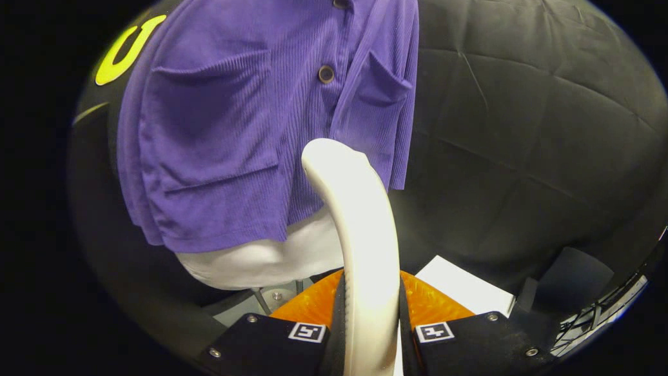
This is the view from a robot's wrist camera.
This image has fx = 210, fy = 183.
The depth of the spot at pixel x=345, y=283 is 0.111 m.
The depth of the spot at pixel x=304, y=303 is 0.092 m.
The depth of the spot at pixel x=492, y=57 is 0.348 m.
The depth of the spot at pixel x=389, y=315 is 0.087 m.
The depth of the spot at pixel x=424, y=160 is 0.583 m.
The depth of the spot at pixel x=429, y=126 is 0.551 m.
The picture puts the spot at pixel x=369, y=320 at a depth of 0.086 m.
The actual distance between the spot at pixel x=369, y=320 and the spot at pixel x=345, y=283 is close to 0.030 m.
